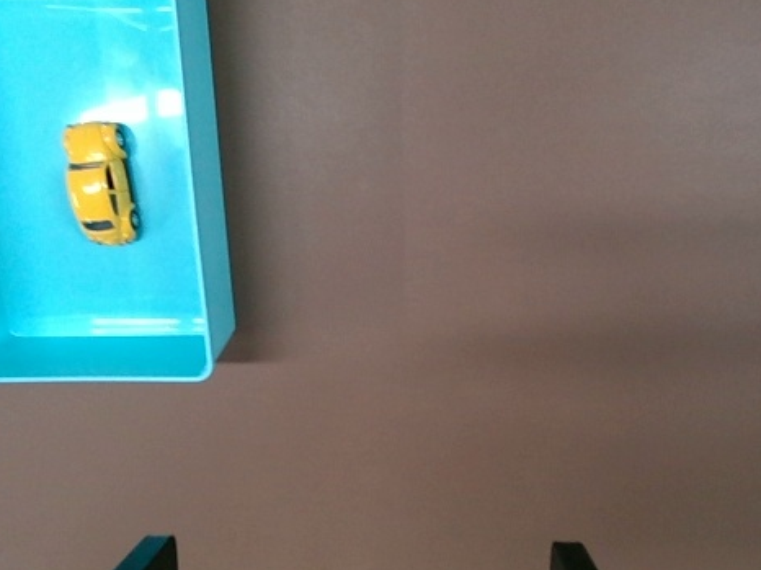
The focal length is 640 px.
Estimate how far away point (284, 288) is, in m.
0.588
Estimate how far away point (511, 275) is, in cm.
57.9
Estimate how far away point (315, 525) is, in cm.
65.7
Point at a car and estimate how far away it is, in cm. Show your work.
Pixel: (100, 206)
Edge pixels: (89, 123), (108, 244)
Span in the image = sqrt((108 - 89)^2 + (244 - 123)^2) = 122 px
Actual span ≈ 10.2 cm
Distance = focal length * actual span / span in the image = 640 * 10.2 / 122 = 53.5 cm
